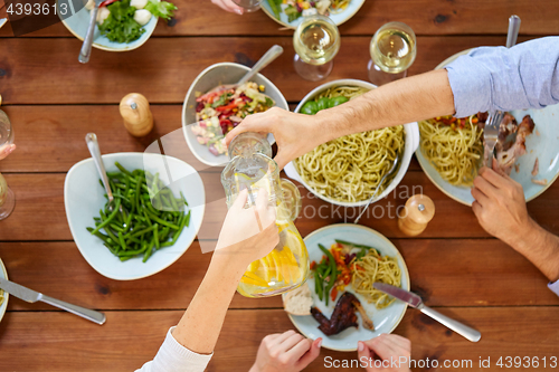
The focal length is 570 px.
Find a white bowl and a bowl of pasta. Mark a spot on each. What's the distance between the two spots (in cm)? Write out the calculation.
White bowl: at (95, 200), depth ~ 103.1 cm
Bowl of pasta: at (352, 153), depth ~ 107.7 cm
Offset across the image ~ 48.1 cm
Depth offset = 107.7 - 103.1 = 4.6 cm
Straight-line distance = sqrt(offset across the image**2 + depth offset**2) = sqrt(48.1**2 + 4.6**2) = 48.3 cm
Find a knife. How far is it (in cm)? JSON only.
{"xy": [428, 311], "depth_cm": 103.4}
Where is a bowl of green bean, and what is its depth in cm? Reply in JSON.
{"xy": [134, 212], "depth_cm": 104.8}
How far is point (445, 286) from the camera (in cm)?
108.5
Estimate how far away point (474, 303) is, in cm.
108.4
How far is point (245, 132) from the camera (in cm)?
89.4
